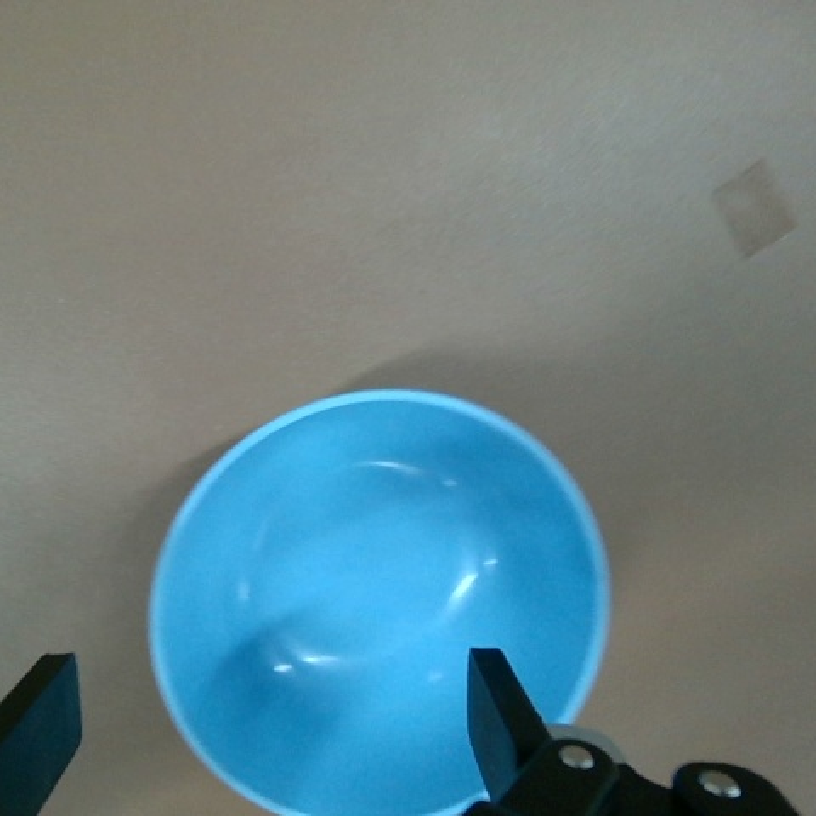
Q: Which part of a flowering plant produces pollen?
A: The anther of the stamen
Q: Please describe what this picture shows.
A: The picture shows an empty, glossy blue bowl resting on a plain greyish-beige surface, with the black fingers of a gripper visible along the lower edge.
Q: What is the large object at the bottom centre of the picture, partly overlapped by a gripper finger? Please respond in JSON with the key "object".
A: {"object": "bowl"}
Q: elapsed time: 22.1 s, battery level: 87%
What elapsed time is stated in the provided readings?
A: The stated elapsed time is 22.1 s.
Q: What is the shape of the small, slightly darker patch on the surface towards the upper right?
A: Roughly rectangular
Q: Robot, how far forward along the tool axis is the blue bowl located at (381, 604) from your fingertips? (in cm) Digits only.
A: 6.7
